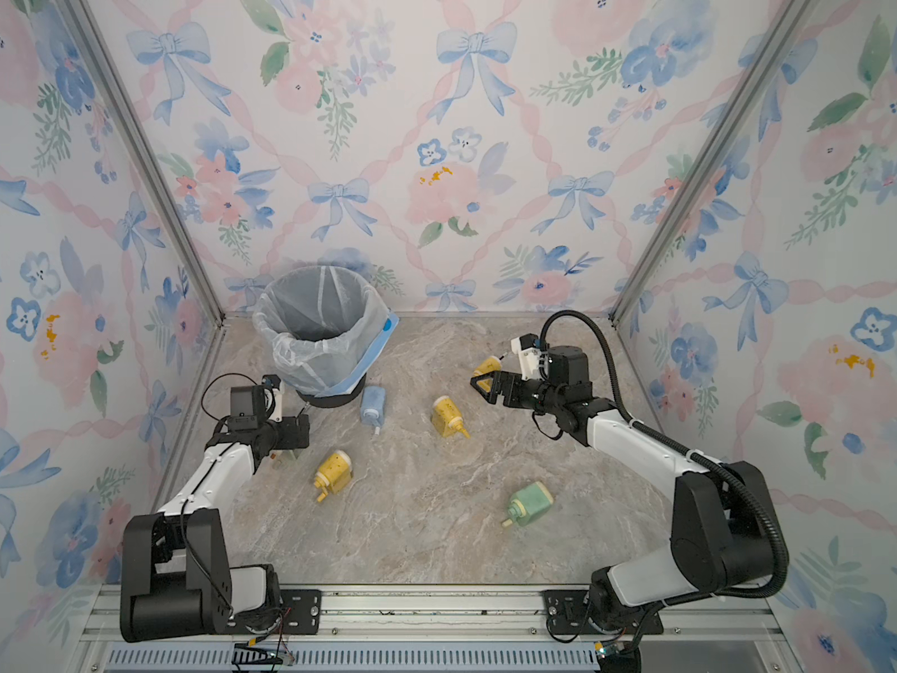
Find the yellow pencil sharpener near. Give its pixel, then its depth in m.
(334, 475), 0.848 m
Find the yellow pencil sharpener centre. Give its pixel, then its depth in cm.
(446, 417), 93.2 cm
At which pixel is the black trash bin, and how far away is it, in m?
(323, 402), 1.034 m
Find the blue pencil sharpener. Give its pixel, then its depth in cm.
(374, 399), 95.9 cm
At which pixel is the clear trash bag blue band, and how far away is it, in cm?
(329, 325), 103.1 cm
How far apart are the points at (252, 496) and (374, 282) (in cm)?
63.3
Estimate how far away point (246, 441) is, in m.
0.633
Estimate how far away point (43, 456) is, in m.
0.635
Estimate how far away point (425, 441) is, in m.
0.979
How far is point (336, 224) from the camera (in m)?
1.044
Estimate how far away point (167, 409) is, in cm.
101.9
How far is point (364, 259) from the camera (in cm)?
112.4
